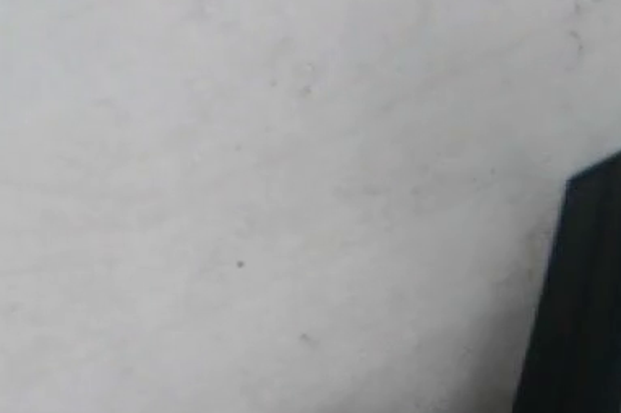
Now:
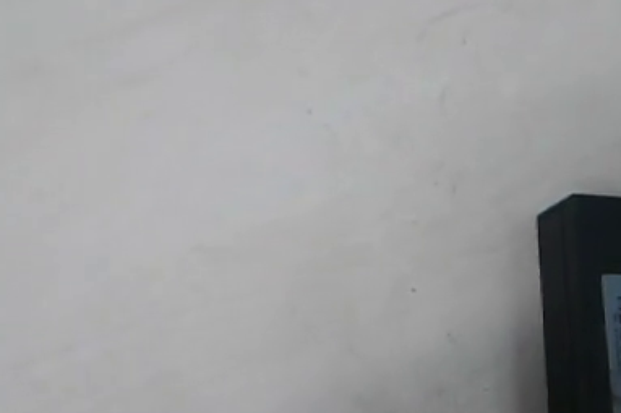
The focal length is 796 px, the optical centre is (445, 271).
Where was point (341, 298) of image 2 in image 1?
[99, 280]
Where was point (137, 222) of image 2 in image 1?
out of view
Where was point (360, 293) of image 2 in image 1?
[137, 269]
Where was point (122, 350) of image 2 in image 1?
out of view
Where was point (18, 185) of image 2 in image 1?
out of view
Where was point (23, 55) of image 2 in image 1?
out of view
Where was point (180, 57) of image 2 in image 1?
out of view
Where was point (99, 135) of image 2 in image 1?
out of view
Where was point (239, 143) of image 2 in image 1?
out of view
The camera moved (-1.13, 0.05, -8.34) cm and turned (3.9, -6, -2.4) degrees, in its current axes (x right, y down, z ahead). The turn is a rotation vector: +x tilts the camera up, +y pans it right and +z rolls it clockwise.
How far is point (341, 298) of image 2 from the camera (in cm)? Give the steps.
Match in image 1: (99, 280)
Lens distortion: small
With the camera's turn undone = (99, 280) rotated by (-3.9, 6, 2.4) degrees = (192, 321)
Shift in x = 192 - 341 = -149 px
Pixels from centre = 192 - 445 = -253 px
Depth = (focal length · move right - pixels from centre · move ahead) / shift = (796 · (-1.13) - (-253) · (-8.34)) / (-149) = (-899.48 - 2110.02) / (-149) = -3009.5 / (-149) = 20.2 cm
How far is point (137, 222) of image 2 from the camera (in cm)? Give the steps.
Match in image 1: out of view, so can't triangulate
Estimated depth ≈ 19.2 cm
